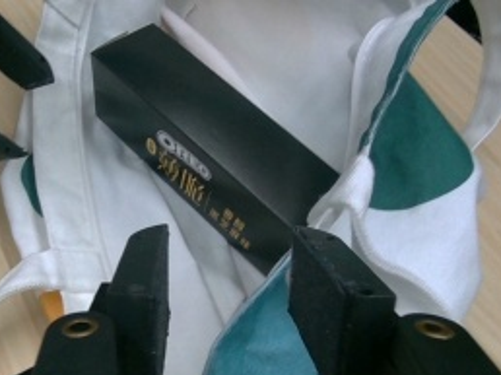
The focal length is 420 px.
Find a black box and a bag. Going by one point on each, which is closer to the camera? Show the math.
Black box: at (249, 177), depth ≈ 21.2 cm
Bag: at (313, 55), depth ≈ 29.7 cm
Compare the depths: 21.2 < 29.7
Answer: black box
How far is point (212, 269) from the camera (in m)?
0.24
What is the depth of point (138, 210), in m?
0.24
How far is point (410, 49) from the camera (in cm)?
17.5
